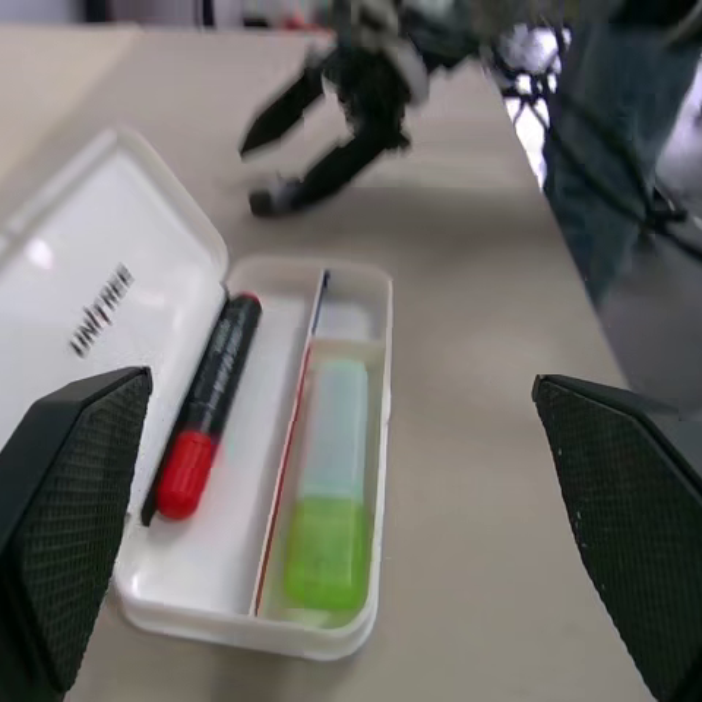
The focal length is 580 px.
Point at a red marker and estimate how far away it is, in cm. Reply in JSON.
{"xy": [211, 395], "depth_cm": 23.5}
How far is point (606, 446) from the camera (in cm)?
7.9
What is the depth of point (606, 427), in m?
0.080
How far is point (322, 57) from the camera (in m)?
0.352
